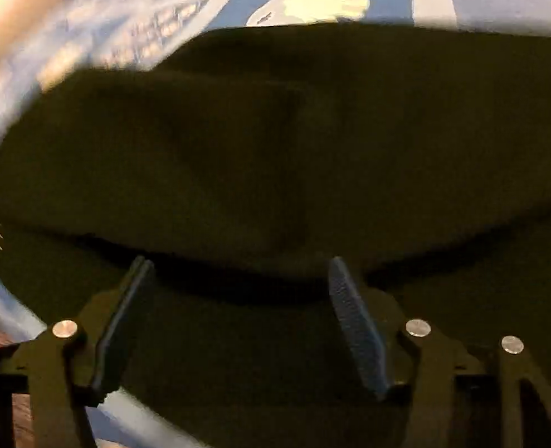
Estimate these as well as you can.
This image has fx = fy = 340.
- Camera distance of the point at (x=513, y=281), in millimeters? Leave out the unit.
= 109
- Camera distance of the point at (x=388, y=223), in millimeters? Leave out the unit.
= 138
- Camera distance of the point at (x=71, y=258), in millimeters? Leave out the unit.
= 188
